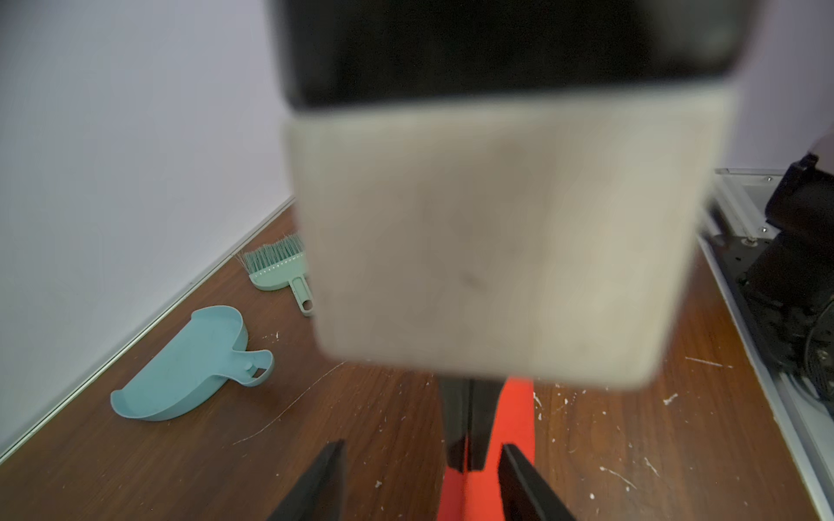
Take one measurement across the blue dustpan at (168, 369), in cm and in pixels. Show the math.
Physical size ≈ 16.7 cm
Opposite edges: (112, 392), (247, 339)
Size in the image = √((247 − 112)² + (392 − 339)²) = 145 px
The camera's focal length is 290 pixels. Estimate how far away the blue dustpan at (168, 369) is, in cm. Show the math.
Distance from the camera = focal length × physical size / size in the image = 290 × 16.7 / 145 = 33.4 cm
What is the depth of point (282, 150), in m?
0.586
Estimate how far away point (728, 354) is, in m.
0.295
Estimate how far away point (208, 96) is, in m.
0.458
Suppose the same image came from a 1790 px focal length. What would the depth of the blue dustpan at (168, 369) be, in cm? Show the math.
Distance from the camera = focal length × physical size / size in the image = 1790 × 16.7 / 145 = 206.2 cm
